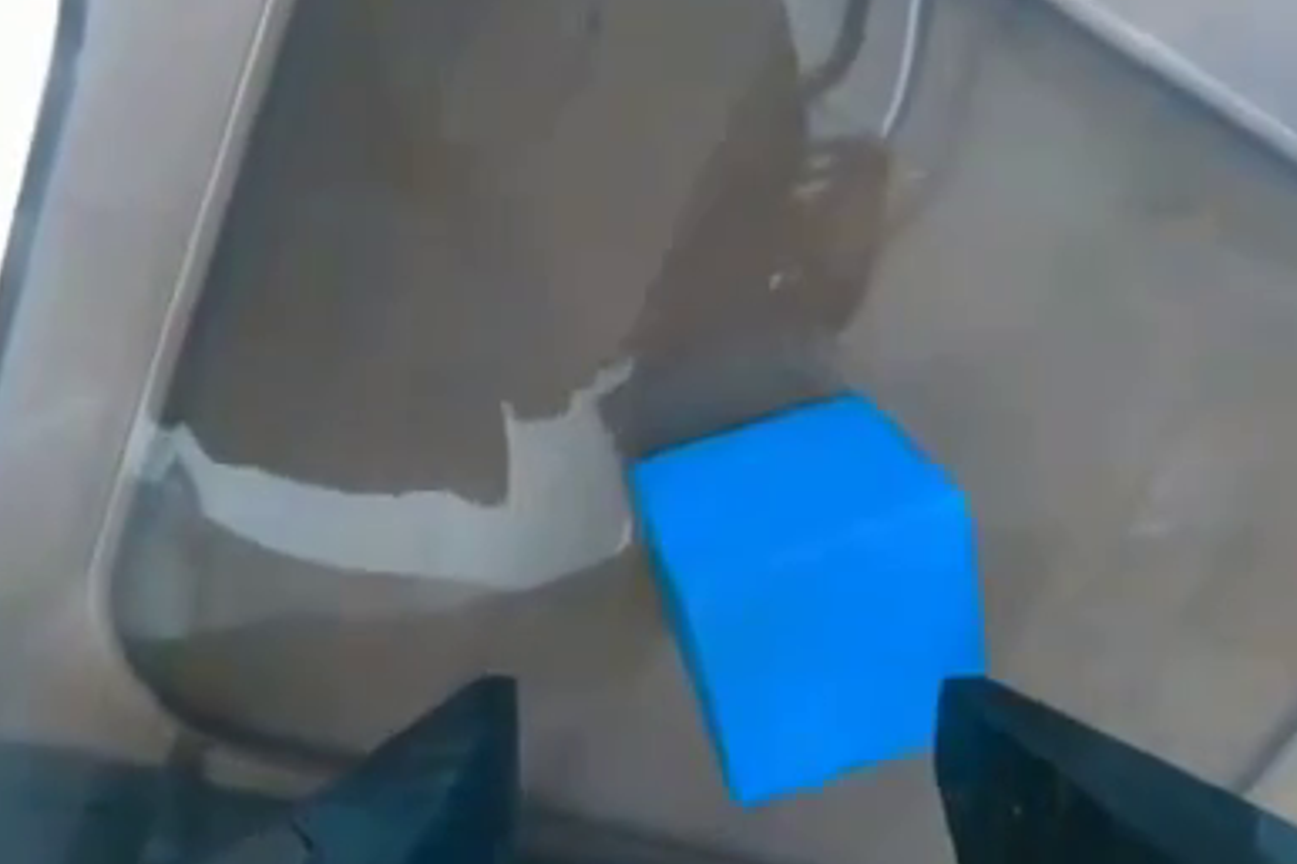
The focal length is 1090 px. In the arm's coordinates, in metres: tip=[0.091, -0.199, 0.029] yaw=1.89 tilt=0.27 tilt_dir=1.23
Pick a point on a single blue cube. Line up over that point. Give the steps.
Single blue cube: pixel (811, 593)
Going straight down, the gripper lands at: (702, 700)
Offset right in the image ≈ 0.012 m
Offset up in the image ≈ 0.011 m
Image right, in the arm's axes = (cos(yaw), sin(yaw)) = (cos(1.89), sin(1.89)) = (-0.314, 0.949)
Image up, in the arm's axes = (-sin(yaw), cos(yaw)) = (-0.949, -0.314)
Move = offset right × image right + offset up × image up = 0.012 × (-0.314, 0.949) + 0.011 × (-0.949, -0.314) = (-0.014, 0.008) m
Goal = tip + move = (0.091, -0.199) + (-0.014, 0.008) = (0.077, -0.191) m
Length of the move = √((-0.014)² + 0.008²) = 0.016 m
Lined up before the move (within 0.02 m)? 0.016 < 0.02, so yes
